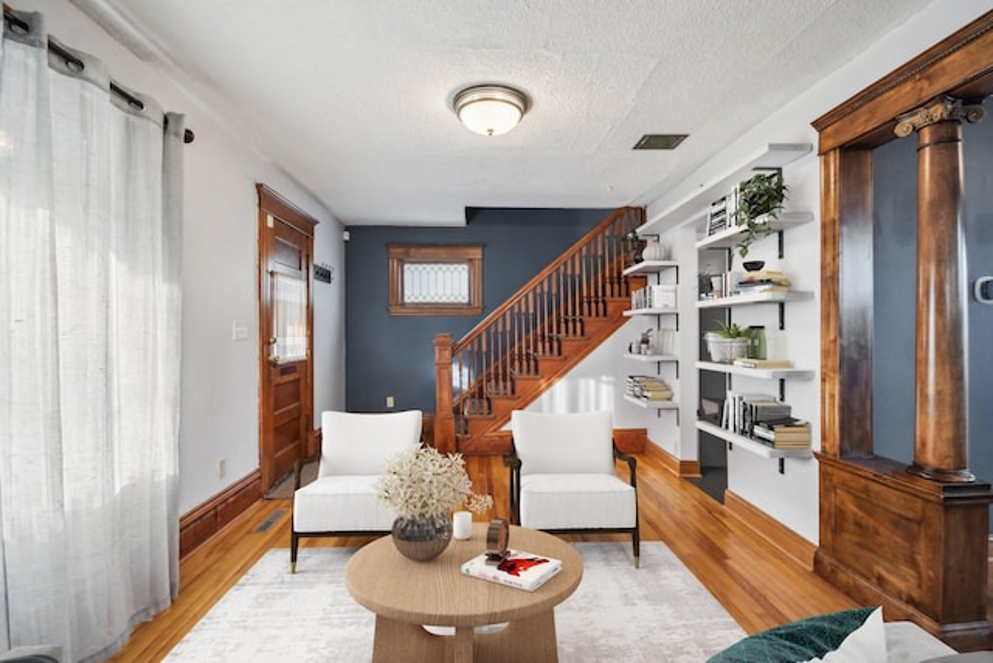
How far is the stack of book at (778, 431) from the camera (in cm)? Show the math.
Endpoints: (752, 432), (811, 432)
Physical span ~ 34.6 cm
Span in pixels = 811 - 752 = 59 px
Focal length ~ 530 px
Distance from the camera = focal length * physical span / span in pixels = 530 * 34.6 / 59 = 310.8 cm
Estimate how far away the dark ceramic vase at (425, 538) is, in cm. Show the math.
Endpoints: (391, 537), (452, 537)
Physical span ~ 24.8 cm
Span in pixels = 452 - 391 = 61 px
Distance from the camera = focal length * physical span / span in pixels = 530 * 24.8 / 61 = 215.5 cm
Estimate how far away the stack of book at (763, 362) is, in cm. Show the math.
Endpoints: (733, 362), (793, 365)
Physical span ~ 37.0 cm
Span in pixels = sqrt((793 - 733)**2 + (365 - 362)**2) = 60 px
Distance from the camera = focal length * physical span / span in pixels = 530 * 37.0 / 60 = 326.8 cm
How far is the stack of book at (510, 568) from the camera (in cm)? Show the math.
Endpoints: (460, 568), (561, 563)
Physical span ~ 39.1 cm
Span in pixels = sqrt((561 - 460)**2 + (568 - 563)**2) = 101 px
Distance from the camera = focal length * physical span / span in pixels = 530 * 39.1 / 101 = 205.2 cm
